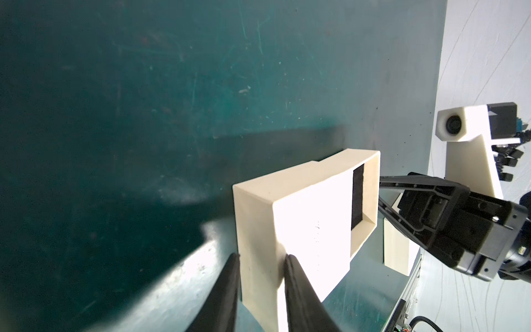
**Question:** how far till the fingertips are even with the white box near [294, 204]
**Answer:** 13 mm

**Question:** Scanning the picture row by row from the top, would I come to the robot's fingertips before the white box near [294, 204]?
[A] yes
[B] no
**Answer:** [B]

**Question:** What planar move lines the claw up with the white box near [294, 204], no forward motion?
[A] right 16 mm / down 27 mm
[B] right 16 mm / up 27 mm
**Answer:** [B]

